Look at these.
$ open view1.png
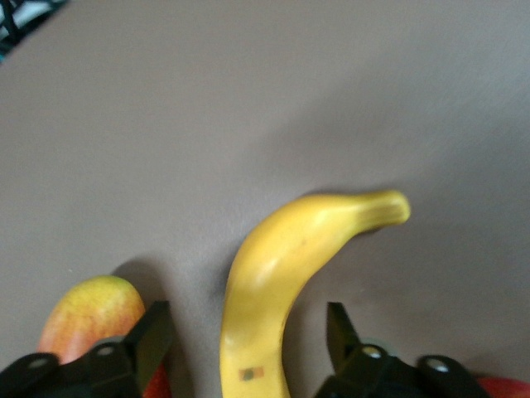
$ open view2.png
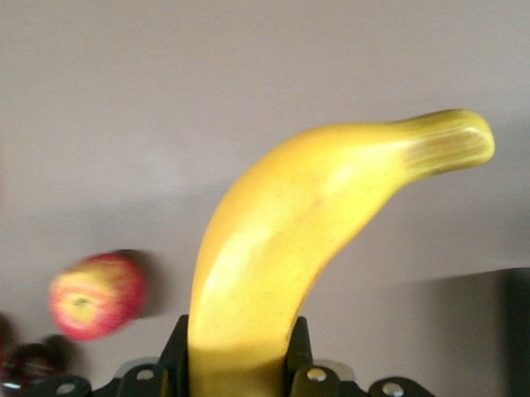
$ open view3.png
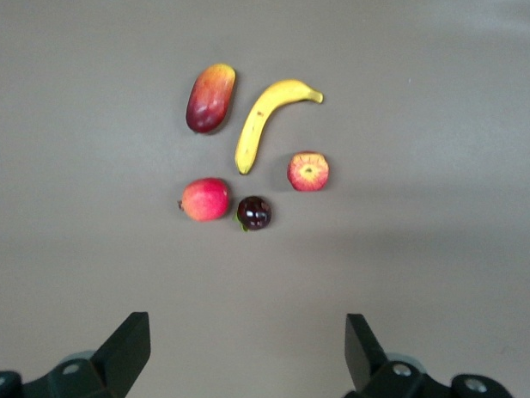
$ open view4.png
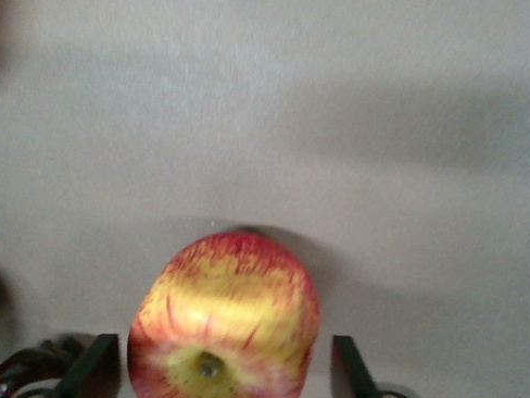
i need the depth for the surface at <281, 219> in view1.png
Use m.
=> 0.159
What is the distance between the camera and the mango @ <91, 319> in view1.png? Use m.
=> 0.161
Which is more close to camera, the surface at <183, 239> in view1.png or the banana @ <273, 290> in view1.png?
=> banana @ <273, 290> in view1.png
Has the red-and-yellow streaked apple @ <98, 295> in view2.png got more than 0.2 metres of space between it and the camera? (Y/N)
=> Y
